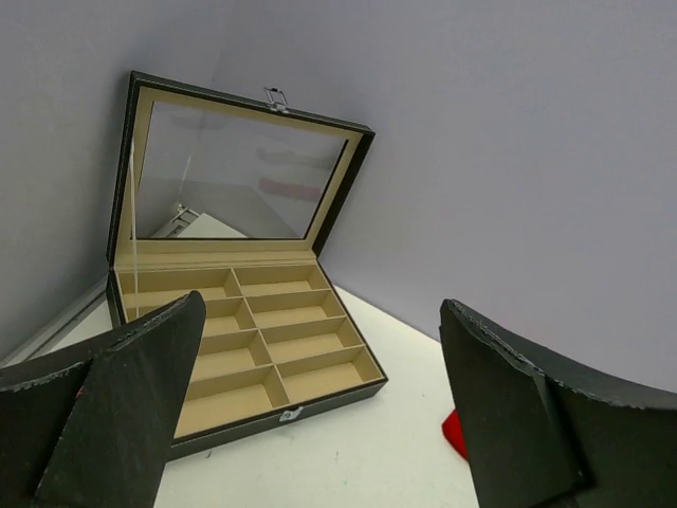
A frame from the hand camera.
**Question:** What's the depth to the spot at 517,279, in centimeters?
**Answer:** roughly 70.4 centimeters

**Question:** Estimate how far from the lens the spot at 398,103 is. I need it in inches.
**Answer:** roughly 23.6 inches

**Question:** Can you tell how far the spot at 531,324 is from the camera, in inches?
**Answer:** roughly 29.3 inches

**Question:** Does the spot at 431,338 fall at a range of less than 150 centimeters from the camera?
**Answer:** yes

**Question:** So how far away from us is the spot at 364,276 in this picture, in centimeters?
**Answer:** roughly 78.3 centimeters

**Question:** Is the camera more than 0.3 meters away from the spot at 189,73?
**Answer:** yes

